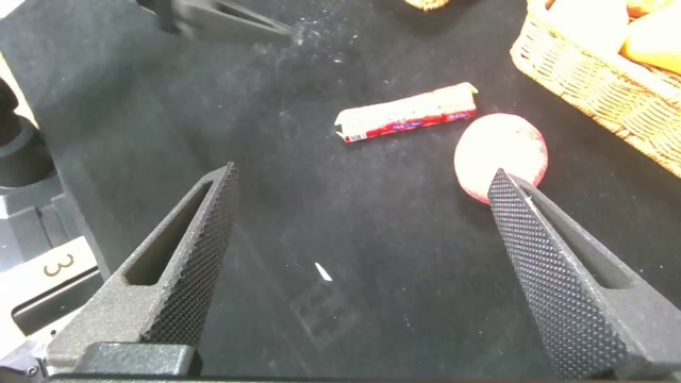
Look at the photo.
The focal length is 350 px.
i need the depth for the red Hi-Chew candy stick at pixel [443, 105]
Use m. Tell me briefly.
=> The red Hi-Chew candy stick at pixel [443, 105] appears at a camera distance of 0.323 m.
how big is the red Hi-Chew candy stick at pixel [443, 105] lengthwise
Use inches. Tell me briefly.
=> At its longest, the red Hi-Chew candy stick at pixel [443, 105] measures roughly 5.0 in.
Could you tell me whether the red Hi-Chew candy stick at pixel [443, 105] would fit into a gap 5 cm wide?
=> Yes
